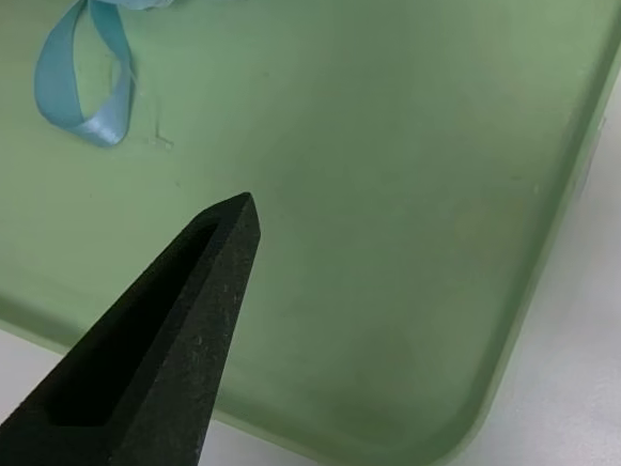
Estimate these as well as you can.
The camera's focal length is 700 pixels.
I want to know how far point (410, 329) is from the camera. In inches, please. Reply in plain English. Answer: Along the camera's viewing axis, point (410, 329) is 9.0 in out.
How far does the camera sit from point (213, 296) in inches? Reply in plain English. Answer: The distance between the lens and point (213, 296) is 4.1 in.
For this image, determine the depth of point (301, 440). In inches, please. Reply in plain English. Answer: Point (301, 440) sits 9.2 in from the camera.
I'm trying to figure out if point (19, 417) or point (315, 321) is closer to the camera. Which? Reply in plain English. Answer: Of point (315, 321) and point (19, 417), the one nearer the lens is point (19, 417).
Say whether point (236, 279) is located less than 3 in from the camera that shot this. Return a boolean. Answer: False
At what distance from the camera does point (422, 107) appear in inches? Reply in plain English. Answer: From the lens, point (422, 107) is about 9.4 in away.
